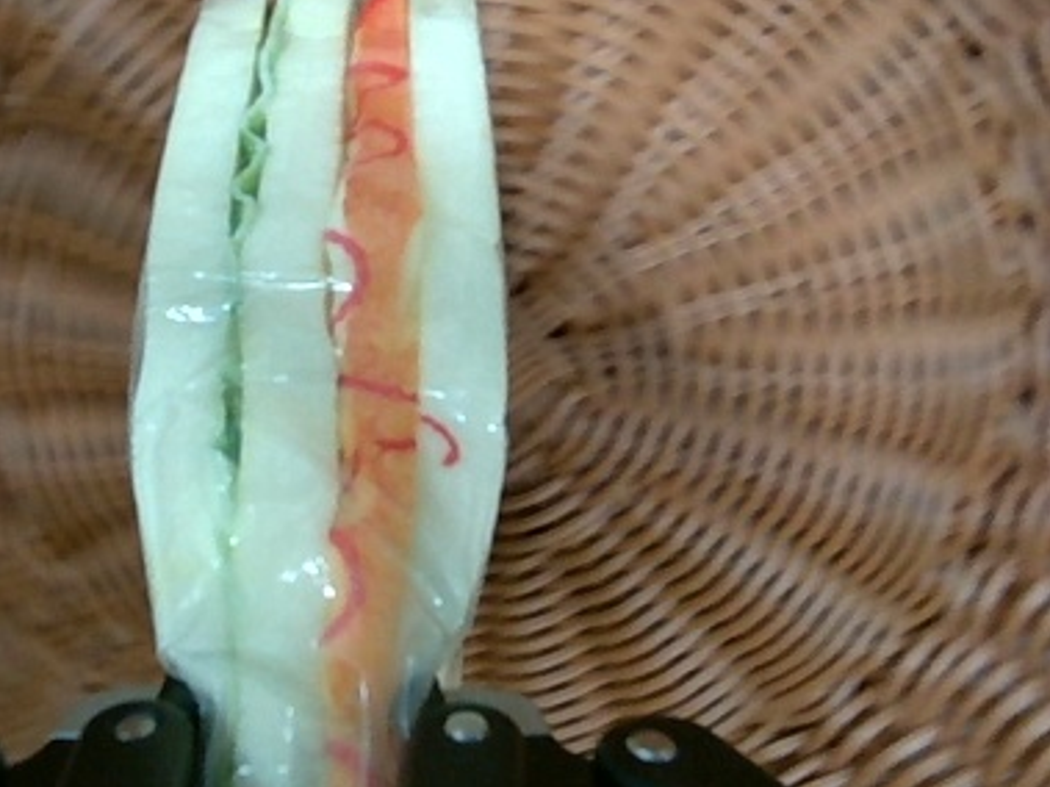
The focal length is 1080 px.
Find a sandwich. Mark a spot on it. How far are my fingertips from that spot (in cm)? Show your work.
Where the fingertips would meet: pixel (315, 641), depth ≈ 16.3 cm
Sandwich: pixel (311, 475), depth ≈ 13.2 cm
Forward = object depth - fingertip depth = 13.2 - 16.3 = -3.1 cm
Right of the fingertips ≈ 0.2 cm
Down from the fingertips ≈ -3.0 cm
Straight-line distance = √(forward² + right² + down²) = √((-3.1)² + 0.2² + (-3.0)²) = 4.3 cm
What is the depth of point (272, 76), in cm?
16.5
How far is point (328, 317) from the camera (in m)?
0.14
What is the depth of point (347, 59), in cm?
16.8
